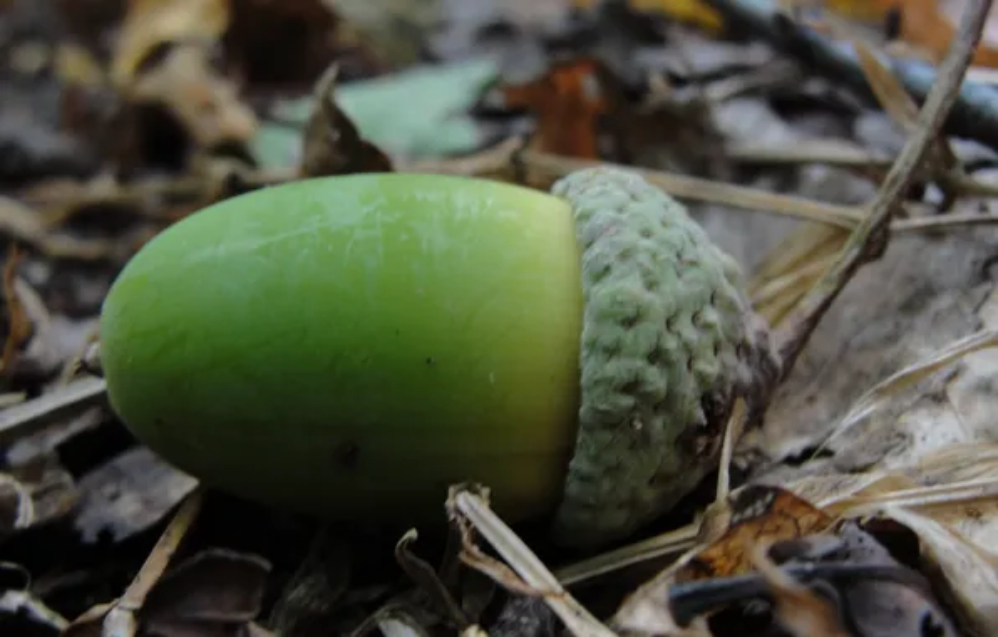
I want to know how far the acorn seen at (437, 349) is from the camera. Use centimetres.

Depth: 6.4 cm.

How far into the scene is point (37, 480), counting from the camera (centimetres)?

Depth: 7.6 cm.

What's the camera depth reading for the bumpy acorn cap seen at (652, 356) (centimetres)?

Somewhere near 6.5 cm.

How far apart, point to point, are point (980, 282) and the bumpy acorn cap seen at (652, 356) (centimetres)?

2.3 cm or so.

